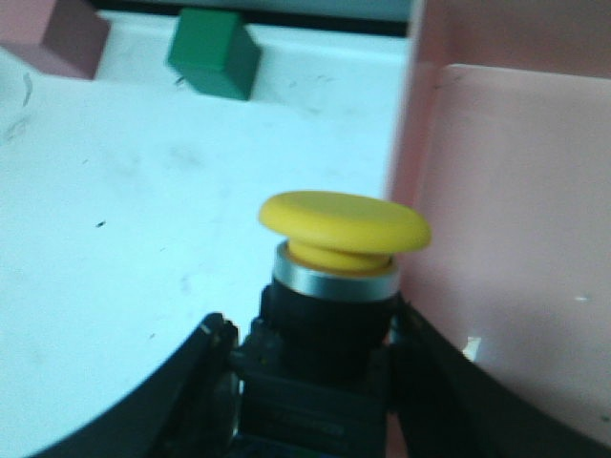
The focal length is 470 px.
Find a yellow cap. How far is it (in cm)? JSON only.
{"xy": [347, 233], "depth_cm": 9.1}
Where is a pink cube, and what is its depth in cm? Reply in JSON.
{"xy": [58, 35], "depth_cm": 38.0}
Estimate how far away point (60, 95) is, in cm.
42.6
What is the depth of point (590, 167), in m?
0.306
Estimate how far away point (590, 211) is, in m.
0.300
